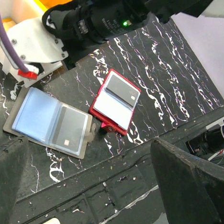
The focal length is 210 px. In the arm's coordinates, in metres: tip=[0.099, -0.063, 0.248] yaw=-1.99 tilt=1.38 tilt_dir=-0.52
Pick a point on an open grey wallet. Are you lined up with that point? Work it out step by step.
Open grey wallet: at (48, 122)
Where the gripper would land, going straight down: (23, 187)
Offset right in the image ≈ 0.026 m
Offset up in the image ≈ 0.119 m
Image right, in the arm's axes = (cos(yaw), sin(yaw)) = (cos(-1.99), sin(-1.99)) = (-0.407, -0.913)
Image up, in the arm's axes = (-sin(yaw), cos(yaw)) = (0.913, -0.407)
Move = offset right · image right + offset up · image up = 0.026 · (-0.407, -0.913) + 0.119 · (0.913, -0.407) = (0.098, -0.072) m
Target = tip + move = (0.099, -0.063) + (0.098, -0.072) = (0.197, -0.135) m
Length of the move = √(0.098² + (-0.072)²) = 0.122 m
Lined up (within 0.02 m)? 0.122 ≥ 0.02, so no
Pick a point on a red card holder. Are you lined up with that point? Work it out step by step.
Red card holder: at (115, 101)
Where the gripper would land, going straight down: (23, 187)
Offset right in the image ≈ 0.185 m
Offset up in the image ≈ 0.211 m
Image right, in the arm's axes = (cos(yaw), sin(yaw)) = (cos(-1.99), sin(-1.99)) = (-0.407, -0.913)
Image up, in the arm's axes = (-sin(yaw), cos(yaw)) = (0.913, -0.407)
Move = offset right · image right + offset up · image up = 0.185 · (-0.407, -0.913) + 0.211 · (0.913, -0.407) = (0.117, -0.255) m
Target = tip + move = (0.099, -0.063) + (0.117, -0.255) = (0.216, -0.318) m
Length of the move = √(0.117² + (-0.255)²) = 0.281 m
Lined up (within 0.02 m)? 0.281 ≥ 0.02, so no
